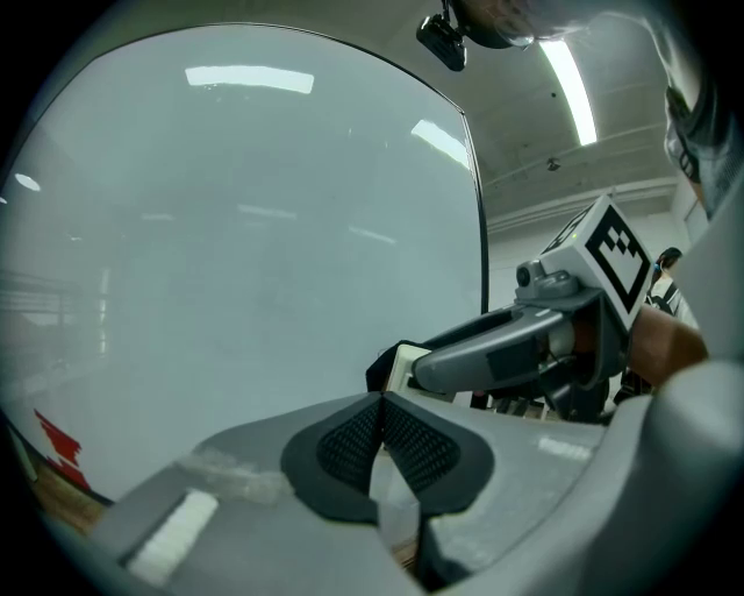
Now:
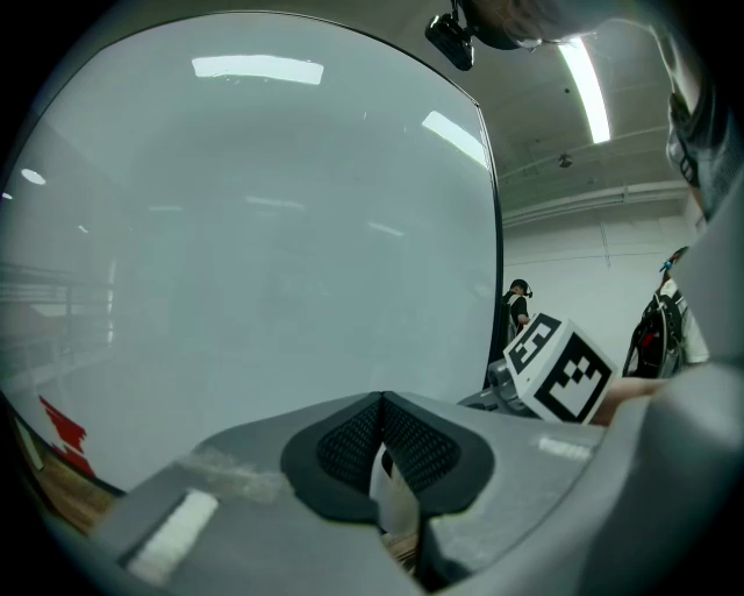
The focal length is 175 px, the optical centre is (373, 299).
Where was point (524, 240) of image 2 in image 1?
[514, 243]
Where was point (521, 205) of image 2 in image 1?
[511, 209]
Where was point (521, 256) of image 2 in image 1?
[510, 260]
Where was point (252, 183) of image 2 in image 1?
[244, 193]
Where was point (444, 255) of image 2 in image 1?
[431, 262]
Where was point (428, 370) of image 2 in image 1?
hidden
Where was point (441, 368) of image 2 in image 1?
hidden
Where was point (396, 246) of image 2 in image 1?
[384, 254]
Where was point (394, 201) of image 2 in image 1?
[382, 211]
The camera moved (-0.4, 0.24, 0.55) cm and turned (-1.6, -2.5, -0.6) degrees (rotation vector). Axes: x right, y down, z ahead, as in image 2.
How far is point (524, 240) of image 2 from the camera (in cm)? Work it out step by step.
Match in image 1: (514, 243)
Lens distortion: too large to triangulate
Estimated depth ≈ 229.3 cm
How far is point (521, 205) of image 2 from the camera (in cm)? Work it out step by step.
Match in image 1: (511, 209)
Lens distortion: too large to triangulate
Estimated depth ≈ 222.9 cm
